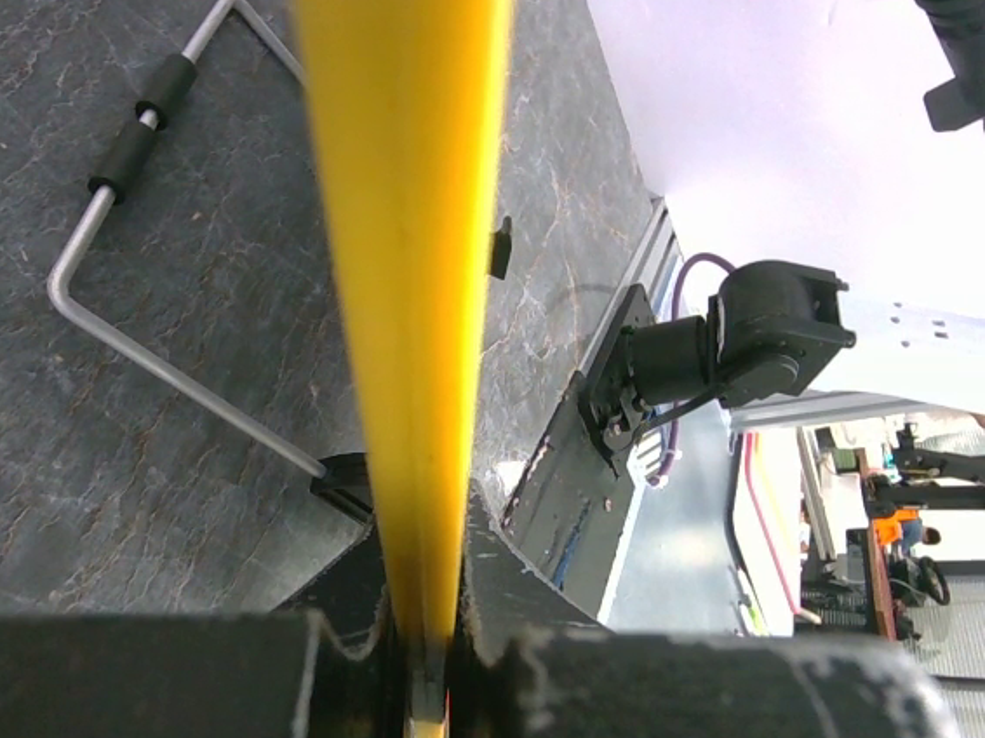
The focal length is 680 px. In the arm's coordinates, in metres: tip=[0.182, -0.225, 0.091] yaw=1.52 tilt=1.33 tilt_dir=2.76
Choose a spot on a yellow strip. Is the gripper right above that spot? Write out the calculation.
Yellow strip: at (406, 65)
Spot straight below the gripper: (181, 528)
Offset right in the image ≈ -0.094 m, after correcting for the viewing angle (in raw pixels, the point is right of the landing spot)
Offset up in the image ≈ 0.003 m
Image right, in the arm's axes = (cos(yaw), sin(yaw)) = (cos(1.52), sin(1.52)) = (0.051, 0.999)
Image up, in the arm's axes = (-sin(yaw), cos(yaw)) = (-0.999, 0.051)
Move = offset right × image right + offset up × image up = -0.094 × (0.051, 0.999) + 0.003 × (-0.999, 0.051) = (-0.008, -0.094) m
New position = tip + move = (0.182, -0.225) + (-0.008, -0.094) = (0.174, -0.319) m
Distance to move = √((-0.008)² + (-0.094)²) = 0.094 m
Lined up (within 0.02 m)? 0.094 ≥ 0.02, so no
